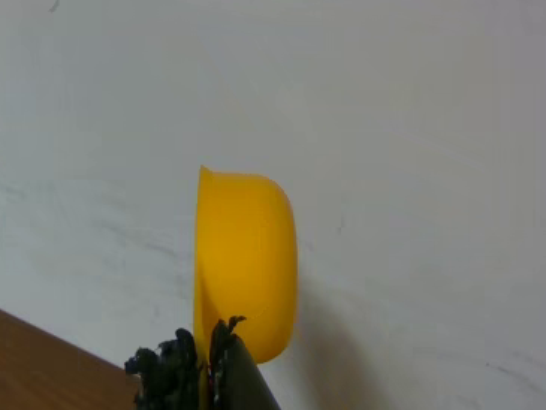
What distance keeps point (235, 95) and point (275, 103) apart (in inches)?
0.96

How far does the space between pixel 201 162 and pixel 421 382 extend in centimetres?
19.5

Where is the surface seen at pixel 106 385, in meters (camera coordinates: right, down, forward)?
(-0.140, 0.153, 0.392)

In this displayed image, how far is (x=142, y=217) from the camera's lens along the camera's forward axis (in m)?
0.336

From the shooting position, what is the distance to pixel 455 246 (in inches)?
11.03

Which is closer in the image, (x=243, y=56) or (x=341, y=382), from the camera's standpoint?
(x=243, y=56)

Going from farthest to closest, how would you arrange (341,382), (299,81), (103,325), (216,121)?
(103,325), (341,382), (216,121), (299,81)

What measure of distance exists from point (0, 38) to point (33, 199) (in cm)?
12.3

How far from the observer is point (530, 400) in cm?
30.4

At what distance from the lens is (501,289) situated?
0.283m

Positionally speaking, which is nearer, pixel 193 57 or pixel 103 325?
pixel 193 57

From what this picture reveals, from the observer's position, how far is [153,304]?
1.206ft

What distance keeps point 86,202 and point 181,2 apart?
16.3 cm

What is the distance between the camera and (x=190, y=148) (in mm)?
302

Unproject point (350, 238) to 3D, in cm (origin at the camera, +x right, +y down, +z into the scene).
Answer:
(4.4, 2.0, 29.6)

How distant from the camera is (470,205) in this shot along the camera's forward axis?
0.269 m

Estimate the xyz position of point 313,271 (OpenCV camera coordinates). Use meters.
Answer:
(0.024, 0.042, 0.313)

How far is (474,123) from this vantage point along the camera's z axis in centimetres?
25.3

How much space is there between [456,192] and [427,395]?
139mm

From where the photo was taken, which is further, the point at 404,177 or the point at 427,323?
the point at 427,323

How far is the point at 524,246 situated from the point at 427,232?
0.045 meters

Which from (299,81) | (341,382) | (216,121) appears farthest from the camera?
(341,382)

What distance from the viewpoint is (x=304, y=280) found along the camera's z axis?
317 millimetres
